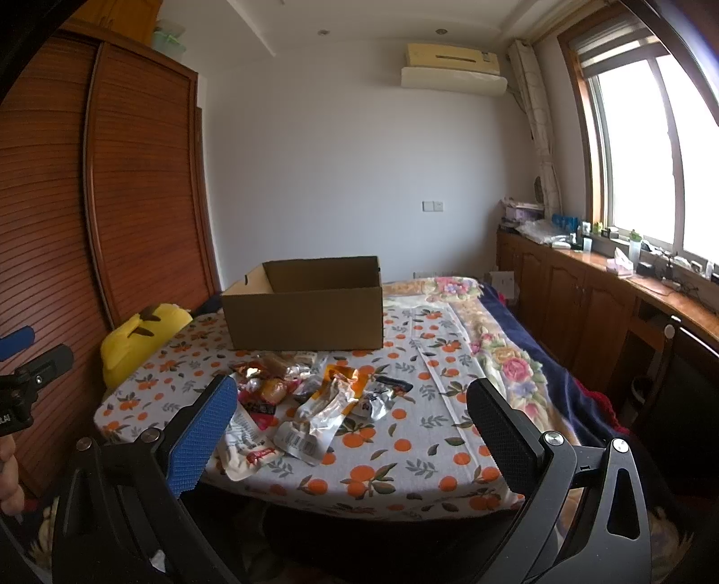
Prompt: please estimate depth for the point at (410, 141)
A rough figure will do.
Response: It's roughly 1.9 m from the lens.

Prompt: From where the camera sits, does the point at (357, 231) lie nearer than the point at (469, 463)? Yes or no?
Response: no

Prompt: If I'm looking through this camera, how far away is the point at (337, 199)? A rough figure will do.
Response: 2.1 m from the camera.

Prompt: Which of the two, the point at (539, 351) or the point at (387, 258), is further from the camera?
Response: The point at (387, 258) is more distant.

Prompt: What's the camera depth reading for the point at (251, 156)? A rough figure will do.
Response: Approximately 2.0 m.

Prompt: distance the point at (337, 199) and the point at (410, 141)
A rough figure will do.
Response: About 0.8 m apart.

